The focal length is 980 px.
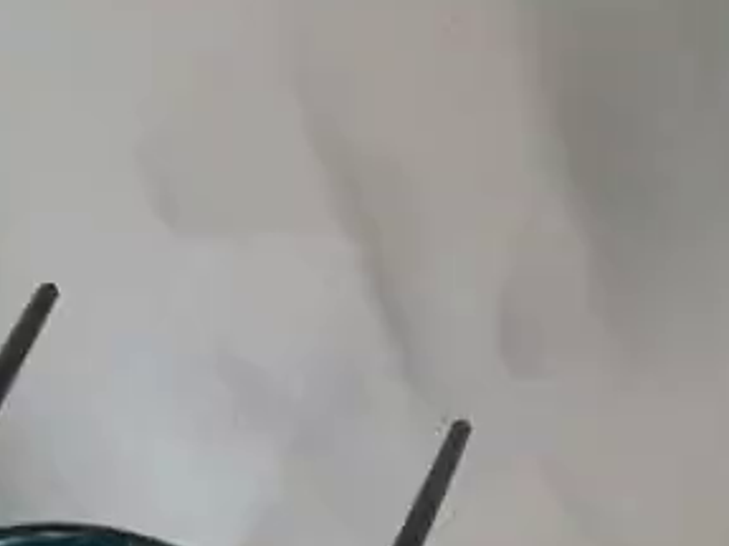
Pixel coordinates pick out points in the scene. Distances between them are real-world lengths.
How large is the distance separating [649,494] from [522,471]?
1.50 inches

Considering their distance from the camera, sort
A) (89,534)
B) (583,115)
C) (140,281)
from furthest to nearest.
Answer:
(140,281)
(583,115)
(89,534)

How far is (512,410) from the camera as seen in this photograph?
285 millimetres

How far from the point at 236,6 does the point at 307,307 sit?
0.086 m

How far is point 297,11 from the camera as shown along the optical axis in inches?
11.06

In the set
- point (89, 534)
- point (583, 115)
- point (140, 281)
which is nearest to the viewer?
point (89, 534)

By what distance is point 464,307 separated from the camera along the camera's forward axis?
0.932 feet

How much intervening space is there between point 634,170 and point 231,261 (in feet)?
0.386

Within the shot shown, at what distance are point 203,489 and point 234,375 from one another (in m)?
0.038

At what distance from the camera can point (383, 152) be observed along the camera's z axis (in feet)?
0.926

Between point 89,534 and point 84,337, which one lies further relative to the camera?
point 84,337

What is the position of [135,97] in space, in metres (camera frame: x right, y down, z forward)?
(-0.065, -0.049, 0.289)

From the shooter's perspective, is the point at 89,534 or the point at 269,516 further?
the point at 269,516

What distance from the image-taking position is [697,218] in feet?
0.898

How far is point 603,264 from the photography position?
0.278m

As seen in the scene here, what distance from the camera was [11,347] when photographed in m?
0.290

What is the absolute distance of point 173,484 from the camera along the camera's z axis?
0.301 meters

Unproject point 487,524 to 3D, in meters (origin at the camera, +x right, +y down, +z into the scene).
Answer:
(0.037, 0.076, 0.290)

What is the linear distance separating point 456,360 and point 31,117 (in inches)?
5.60

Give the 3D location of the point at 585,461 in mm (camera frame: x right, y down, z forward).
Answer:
(66, 56, 284)

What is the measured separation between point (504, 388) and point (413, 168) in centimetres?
6.9

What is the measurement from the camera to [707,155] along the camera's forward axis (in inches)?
10.69
